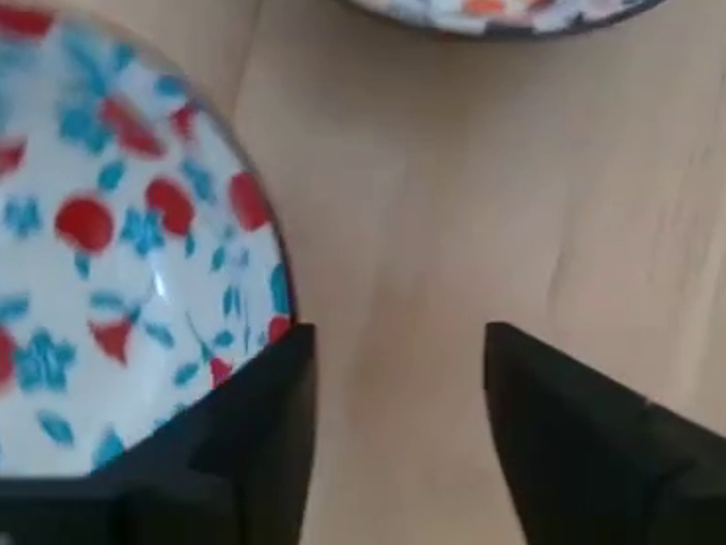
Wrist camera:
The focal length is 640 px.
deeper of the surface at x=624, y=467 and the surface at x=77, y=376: the surface at x=77, y=376
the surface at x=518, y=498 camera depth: 92mm
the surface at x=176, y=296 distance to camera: 157mm
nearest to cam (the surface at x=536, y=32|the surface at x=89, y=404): the surface at x=536, y=32
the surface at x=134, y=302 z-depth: 159mm
